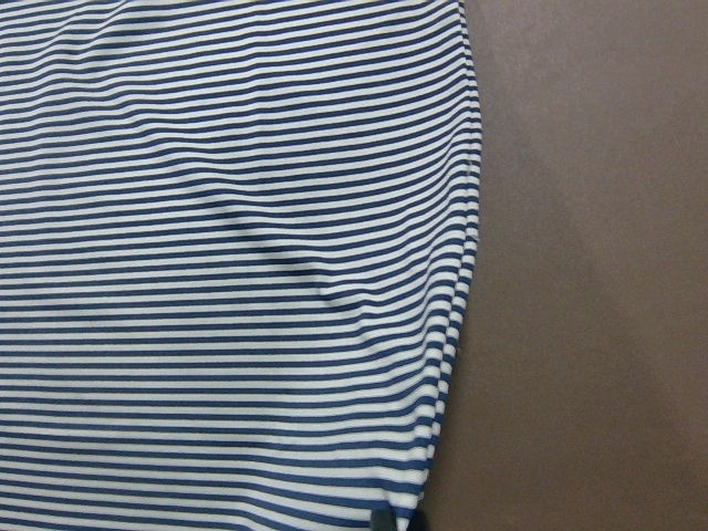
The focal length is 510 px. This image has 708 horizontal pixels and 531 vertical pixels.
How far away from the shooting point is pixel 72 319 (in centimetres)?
26.8

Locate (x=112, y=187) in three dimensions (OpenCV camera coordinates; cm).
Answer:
(-13.3, -4.2, 28.0)

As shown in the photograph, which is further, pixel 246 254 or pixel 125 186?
pixel 125 186

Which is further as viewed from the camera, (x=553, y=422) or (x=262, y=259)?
(x=262, y=259)

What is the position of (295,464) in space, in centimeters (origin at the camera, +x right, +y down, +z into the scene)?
(-2.6, 8.8, 22.4)

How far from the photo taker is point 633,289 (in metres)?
0.219

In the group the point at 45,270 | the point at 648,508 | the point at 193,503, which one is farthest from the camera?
the point at 45,270

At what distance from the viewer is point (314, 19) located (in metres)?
0.272

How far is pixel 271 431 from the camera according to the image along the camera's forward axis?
237 millimetres

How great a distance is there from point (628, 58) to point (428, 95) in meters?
0.092

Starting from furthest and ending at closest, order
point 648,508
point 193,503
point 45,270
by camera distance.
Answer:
1. point 45,270
2. point 193,503
3. point 648,508

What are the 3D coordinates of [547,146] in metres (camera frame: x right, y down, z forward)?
(0.088, -0.054, 0.235)

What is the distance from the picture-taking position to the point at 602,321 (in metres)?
0.220

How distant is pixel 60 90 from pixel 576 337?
304mm

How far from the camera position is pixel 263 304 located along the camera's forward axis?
24.7 centimetres

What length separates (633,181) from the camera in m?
0.226

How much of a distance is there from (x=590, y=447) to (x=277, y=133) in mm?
208

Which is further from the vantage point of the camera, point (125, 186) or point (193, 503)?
point (125, 186)

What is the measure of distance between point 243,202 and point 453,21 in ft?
0.451

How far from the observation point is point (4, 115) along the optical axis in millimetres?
298

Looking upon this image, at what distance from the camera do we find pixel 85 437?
25.7 cm

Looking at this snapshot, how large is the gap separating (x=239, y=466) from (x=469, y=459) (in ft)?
0.342

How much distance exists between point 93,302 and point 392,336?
15.9 centimetres
